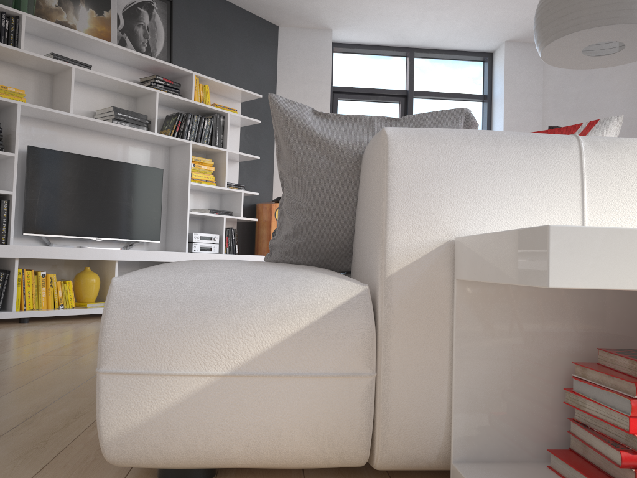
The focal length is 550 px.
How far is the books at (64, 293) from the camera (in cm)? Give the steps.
Edges: (62, 280), (66, 309)
True size ≈ 19.9 cm
Size in pixels = sqrt((66 - 62)^2 + (309 - 280)^2) = 29 px
Depth = focal length * true size / size in pixels = 550 * 19.9 / 29 = 377.4 cm
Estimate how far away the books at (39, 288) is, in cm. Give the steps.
Edges: (38, 271), (39, 310)
True size ≈ 26.0 cm
Size in pixels = sqrt((39 - 38)^2 + (310 - 271)^2) = 39 px
Depth = focal length * true size / size in pixels = 550 * 26.0 / 39 = 366.7 cm
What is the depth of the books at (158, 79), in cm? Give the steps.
Edges: (140, 78), (180, 84)
True size ≈ 34.6 cm
Size in pixels = sqrt((180 - 140)^2 + (84 - 78)^2) = 40 px
Depth = focal length * true size / size in pixels = 550 * 34.6 / 40 = 475.8 cm
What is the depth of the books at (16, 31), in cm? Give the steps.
Edges: (17, 15), (15, 47)
True size ≈ 21.4 cm
Size in pixels = sqrt((17 - 15)^2 + (47 - 15)^2) = 32 px
Depth = focal length * true size / size in pixels = 550 * 21.4 / 32 = 367.8 cm
